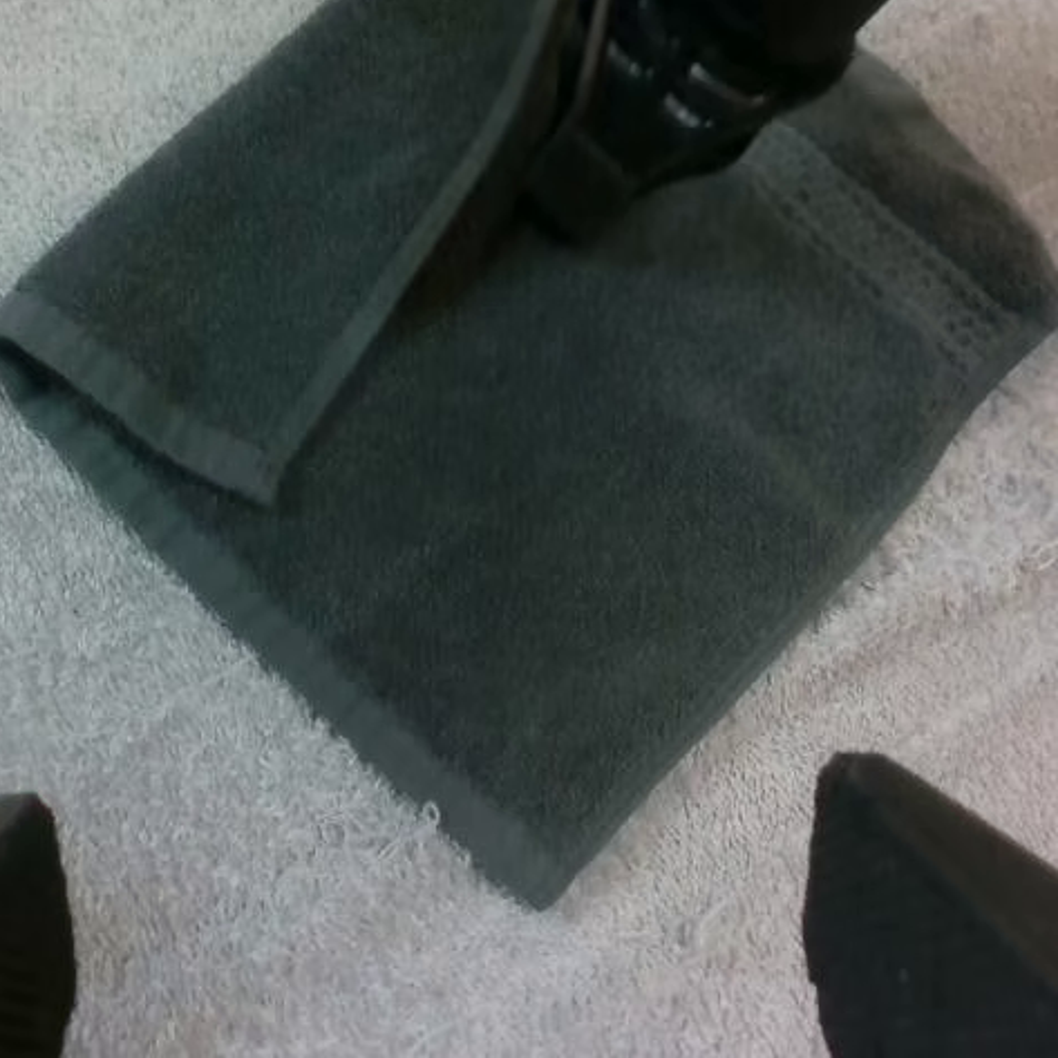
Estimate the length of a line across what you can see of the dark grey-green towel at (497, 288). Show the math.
True size ≈ 19.5 cm
Endpoints: (264, 62), (820, 600)
Size in the image = √((820 − 264)² + (600 − 62)²) = 774 px
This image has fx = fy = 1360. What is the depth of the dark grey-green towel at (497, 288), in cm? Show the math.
Distance = focal length × true size / size in the image = 1360 × 19.5 / 774 = 34.3 cm
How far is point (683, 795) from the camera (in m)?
0.317
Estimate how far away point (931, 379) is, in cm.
37.1
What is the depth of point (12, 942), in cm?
8.8
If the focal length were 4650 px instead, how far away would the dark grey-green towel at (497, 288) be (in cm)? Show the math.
Distance = focal length × true size / size in the image = 4650 × 19.5 / 774 = 117.2 cm
